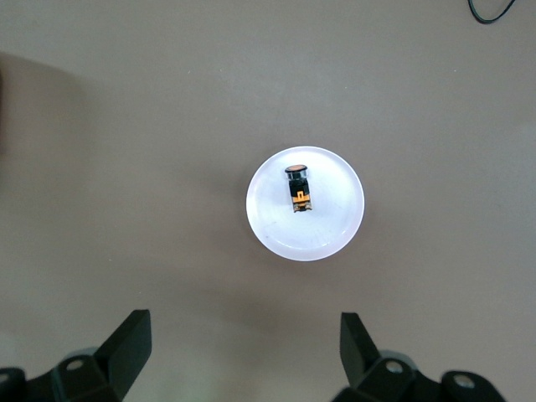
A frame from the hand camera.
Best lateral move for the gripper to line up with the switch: right.
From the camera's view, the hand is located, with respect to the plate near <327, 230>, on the left.
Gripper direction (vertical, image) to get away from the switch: down.
